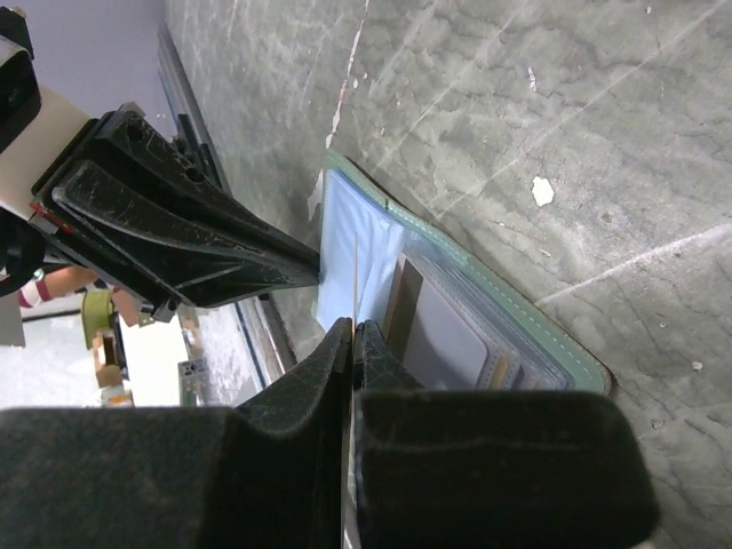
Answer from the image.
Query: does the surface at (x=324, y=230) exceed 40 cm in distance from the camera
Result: no
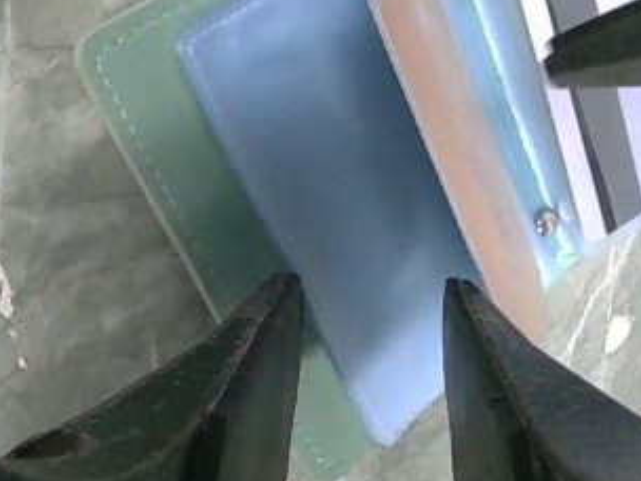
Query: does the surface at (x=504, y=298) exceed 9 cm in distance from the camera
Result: yes
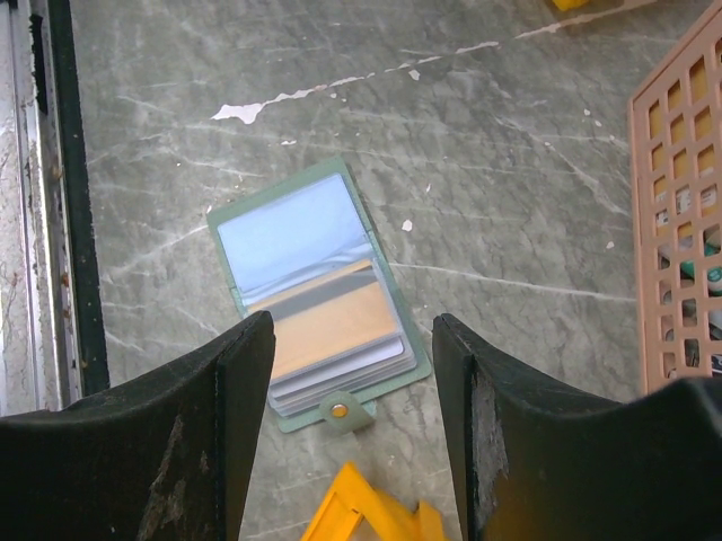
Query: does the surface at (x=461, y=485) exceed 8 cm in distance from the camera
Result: yes
